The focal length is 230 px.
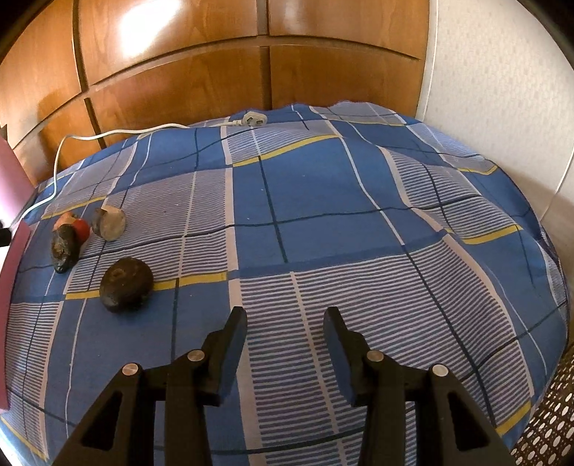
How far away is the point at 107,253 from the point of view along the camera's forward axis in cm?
16.0

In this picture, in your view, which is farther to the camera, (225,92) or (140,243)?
(225,92)

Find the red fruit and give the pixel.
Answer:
(82, 228)

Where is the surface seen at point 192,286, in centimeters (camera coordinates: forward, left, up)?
(13.8, 6.3, -3.4)

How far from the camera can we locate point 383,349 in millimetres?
106

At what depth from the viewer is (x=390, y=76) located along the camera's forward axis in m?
0.395

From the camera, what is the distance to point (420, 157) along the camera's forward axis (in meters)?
0.285

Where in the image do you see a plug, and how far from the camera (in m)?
(253, 120), 0.312 m

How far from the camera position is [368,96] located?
16.97 inches

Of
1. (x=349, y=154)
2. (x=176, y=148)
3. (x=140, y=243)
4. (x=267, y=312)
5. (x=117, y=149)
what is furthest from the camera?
(x=117, y=149)

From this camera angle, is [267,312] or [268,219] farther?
[268,219]

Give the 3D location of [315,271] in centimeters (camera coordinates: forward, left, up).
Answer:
(14.7, -1.8, -2.5)

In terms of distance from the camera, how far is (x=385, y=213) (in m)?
0.190

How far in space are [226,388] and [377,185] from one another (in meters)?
0.215

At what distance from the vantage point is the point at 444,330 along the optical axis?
0.356ft

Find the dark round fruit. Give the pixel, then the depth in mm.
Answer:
(126, 289), 112 mm

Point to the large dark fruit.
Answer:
(64,249)

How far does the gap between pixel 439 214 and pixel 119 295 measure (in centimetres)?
27.5

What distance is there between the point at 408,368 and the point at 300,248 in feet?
0.365

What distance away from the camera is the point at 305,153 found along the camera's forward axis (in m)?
0.235

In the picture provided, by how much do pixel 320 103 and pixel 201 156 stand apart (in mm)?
307
